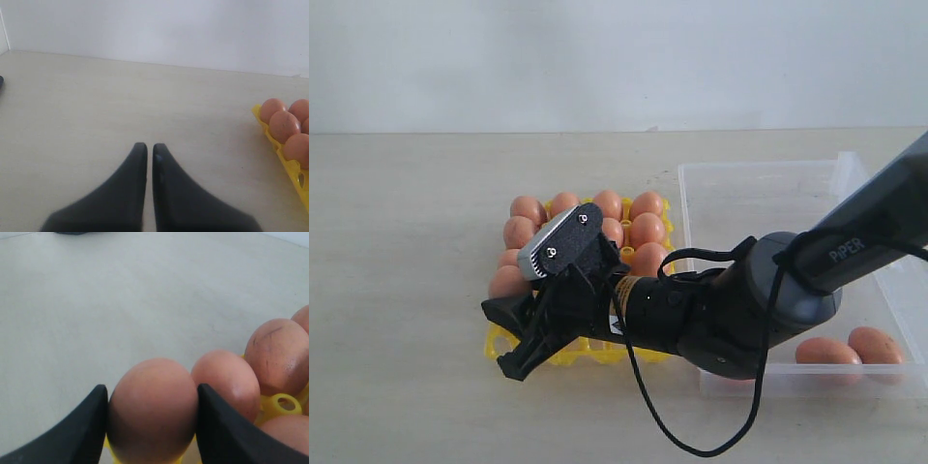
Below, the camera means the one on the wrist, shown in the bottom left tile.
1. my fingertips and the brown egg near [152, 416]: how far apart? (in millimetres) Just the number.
27
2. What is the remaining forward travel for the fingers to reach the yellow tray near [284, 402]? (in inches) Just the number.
0.7
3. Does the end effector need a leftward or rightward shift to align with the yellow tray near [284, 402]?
right
